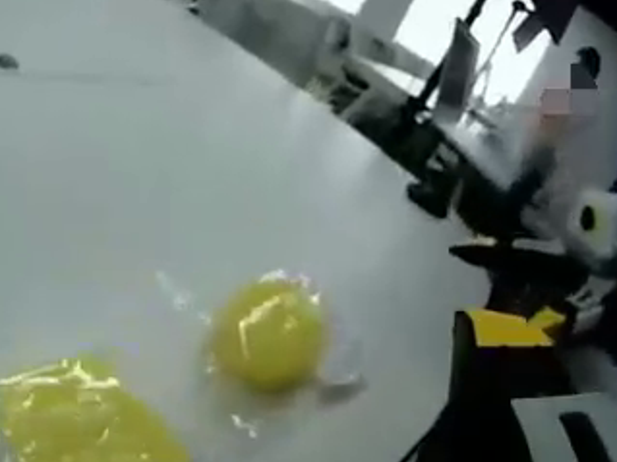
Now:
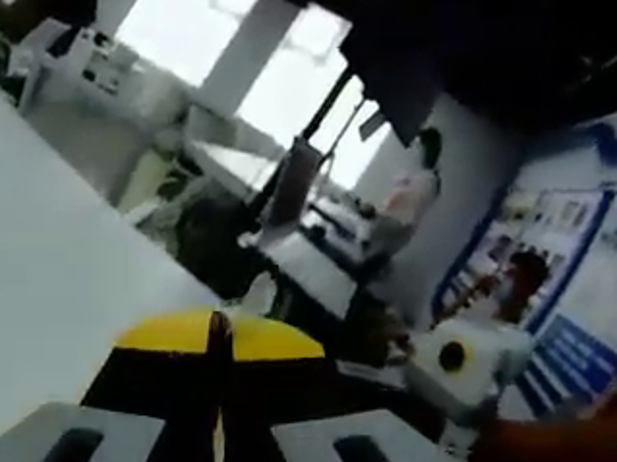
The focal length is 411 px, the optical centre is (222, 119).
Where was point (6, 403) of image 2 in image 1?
[230, 202]
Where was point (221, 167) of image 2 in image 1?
[385, 79]
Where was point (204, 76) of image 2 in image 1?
[359, 3]
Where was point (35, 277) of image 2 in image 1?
[245, 123]
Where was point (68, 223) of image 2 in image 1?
[264, 94]
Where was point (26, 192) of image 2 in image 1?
[224, 70]
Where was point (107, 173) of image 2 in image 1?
[288, 67]
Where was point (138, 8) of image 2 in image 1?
out of view
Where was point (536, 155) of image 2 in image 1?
out of view
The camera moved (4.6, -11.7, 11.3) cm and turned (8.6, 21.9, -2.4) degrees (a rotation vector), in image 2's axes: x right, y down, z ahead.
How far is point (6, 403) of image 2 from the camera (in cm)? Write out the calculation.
Match in image 1: (230, 202)
Lens distortion: too large to triangulate
Depth ≈ 27.4 cm
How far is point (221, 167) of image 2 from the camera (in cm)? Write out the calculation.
Match in image 1: (385, 79)
Lens distortion: too large to triangulate
Depth ≈ 219.8 cm
